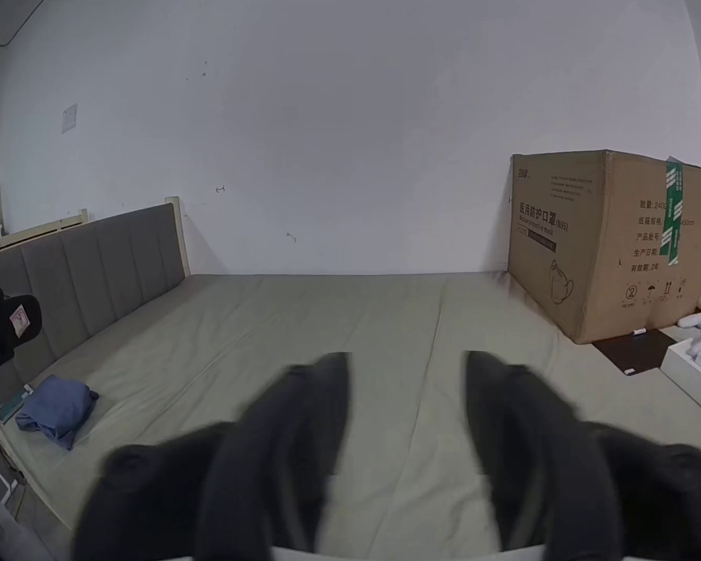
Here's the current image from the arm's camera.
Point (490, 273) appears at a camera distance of 1.126 m.
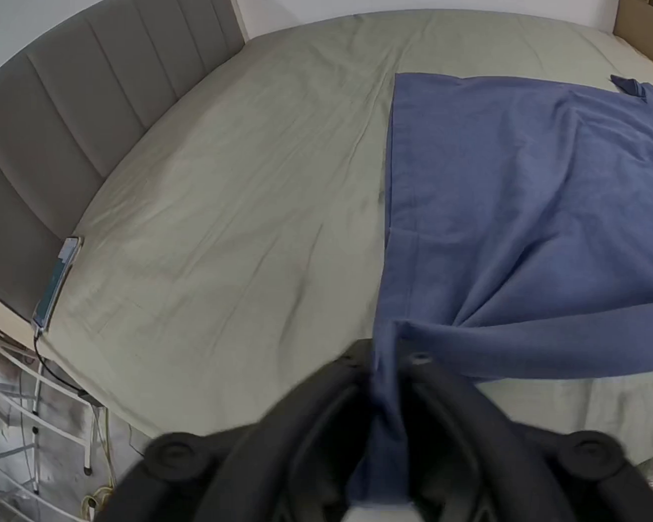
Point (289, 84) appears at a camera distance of 0.451 m.
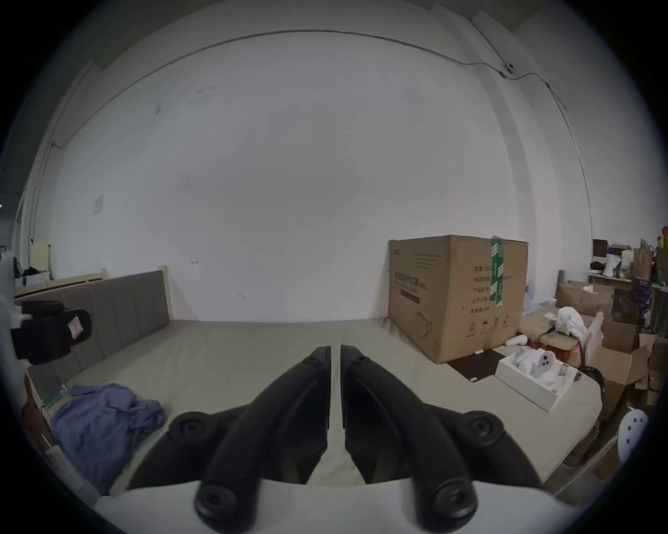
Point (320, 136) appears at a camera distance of 1.092 m.
